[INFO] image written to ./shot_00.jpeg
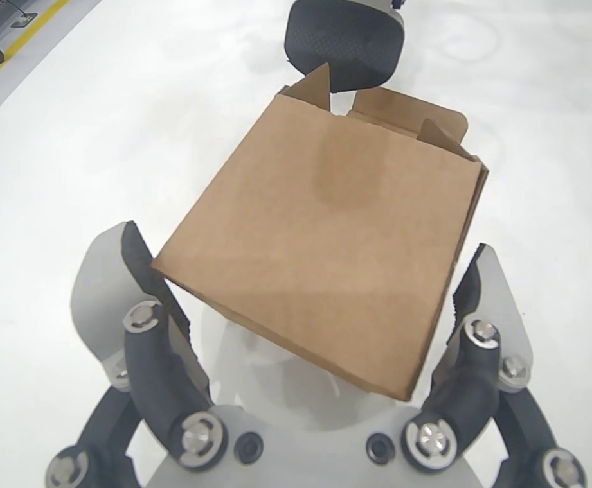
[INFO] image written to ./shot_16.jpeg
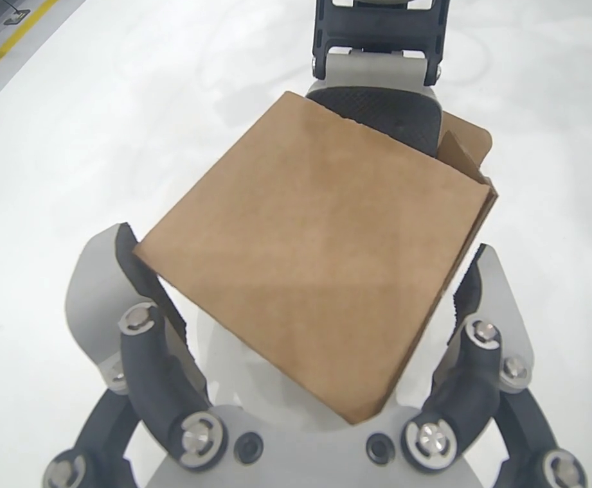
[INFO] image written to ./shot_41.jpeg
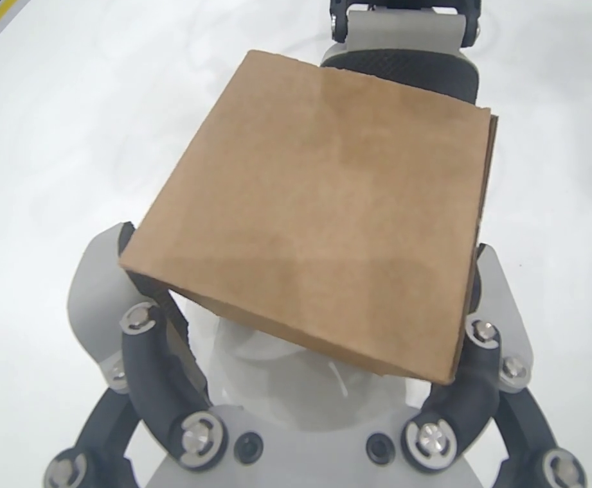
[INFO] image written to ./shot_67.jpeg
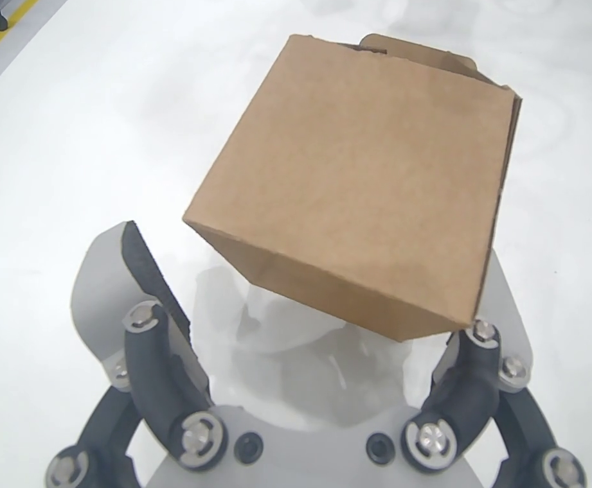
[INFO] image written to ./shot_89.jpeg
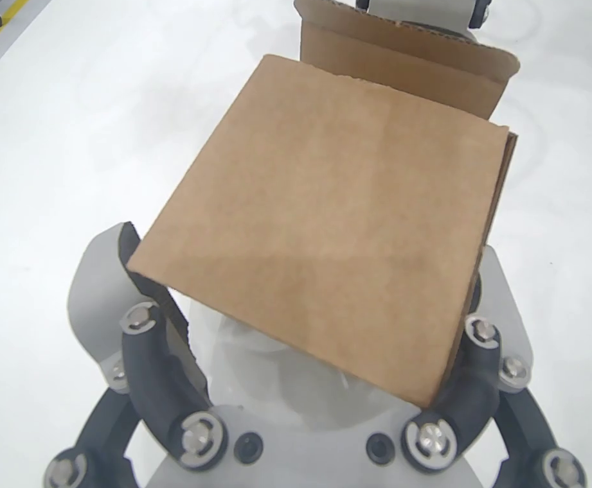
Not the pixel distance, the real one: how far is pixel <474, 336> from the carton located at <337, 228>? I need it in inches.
1.8
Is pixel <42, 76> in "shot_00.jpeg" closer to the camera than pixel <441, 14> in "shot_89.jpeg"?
No.
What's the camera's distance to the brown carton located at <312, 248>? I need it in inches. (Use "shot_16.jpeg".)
3.7
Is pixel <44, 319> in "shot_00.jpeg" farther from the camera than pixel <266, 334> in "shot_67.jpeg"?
Yes.
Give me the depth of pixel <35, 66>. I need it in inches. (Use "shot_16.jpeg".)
10.5
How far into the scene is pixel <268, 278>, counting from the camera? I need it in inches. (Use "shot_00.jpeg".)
3.5
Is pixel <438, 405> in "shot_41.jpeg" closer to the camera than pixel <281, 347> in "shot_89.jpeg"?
Yes.
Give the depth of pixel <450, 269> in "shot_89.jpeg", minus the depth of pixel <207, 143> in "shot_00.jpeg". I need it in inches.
-5.6
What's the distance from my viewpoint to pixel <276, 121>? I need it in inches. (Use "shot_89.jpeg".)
3.7
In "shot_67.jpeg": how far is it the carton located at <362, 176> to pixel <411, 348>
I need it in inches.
3.8
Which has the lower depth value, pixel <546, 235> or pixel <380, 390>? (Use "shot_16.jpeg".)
pixel <380, 390>
